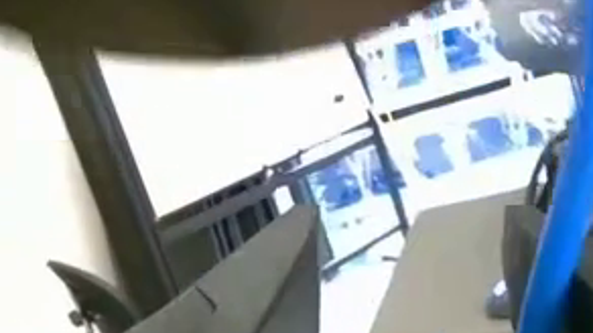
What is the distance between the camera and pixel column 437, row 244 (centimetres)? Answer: 125.6
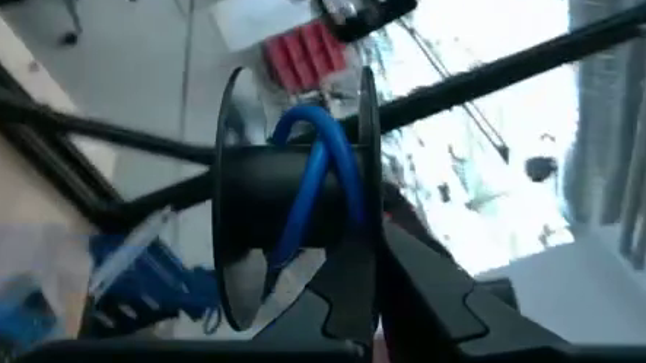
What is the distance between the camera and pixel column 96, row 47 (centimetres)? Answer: 277.8
